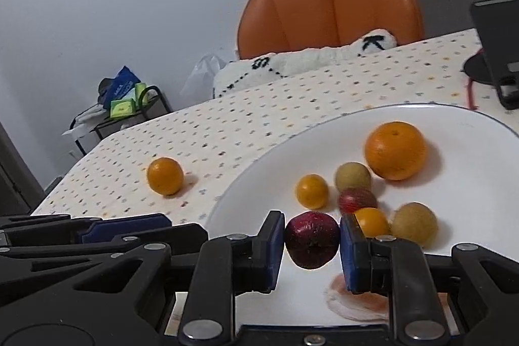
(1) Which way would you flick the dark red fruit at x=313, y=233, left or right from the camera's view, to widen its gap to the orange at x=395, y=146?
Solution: Left
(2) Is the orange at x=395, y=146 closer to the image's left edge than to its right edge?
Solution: No
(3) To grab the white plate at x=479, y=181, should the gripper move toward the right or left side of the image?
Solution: Right
